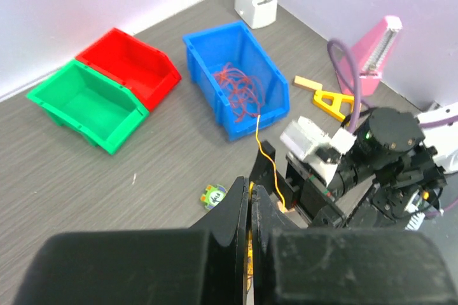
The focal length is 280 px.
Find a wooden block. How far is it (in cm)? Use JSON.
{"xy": [308, 85], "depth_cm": 72.6}
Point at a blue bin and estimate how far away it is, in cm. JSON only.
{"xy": [222, 44], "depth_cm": 66.5}
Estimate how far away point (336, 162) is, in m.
0.269
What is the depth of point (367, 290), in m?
0.030
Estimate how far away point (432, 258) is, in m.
0.033
